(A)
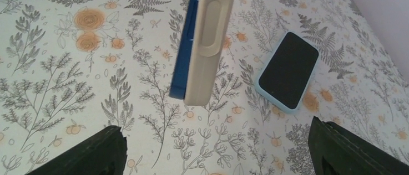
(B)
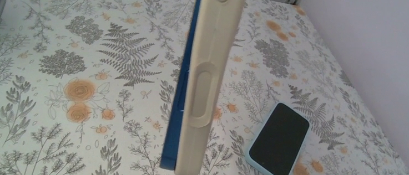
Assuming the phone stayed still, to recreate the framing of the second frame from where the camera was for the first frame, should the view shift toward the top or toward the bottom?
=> Toward the top.
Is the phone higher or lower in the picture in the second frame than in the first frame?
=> Lower.
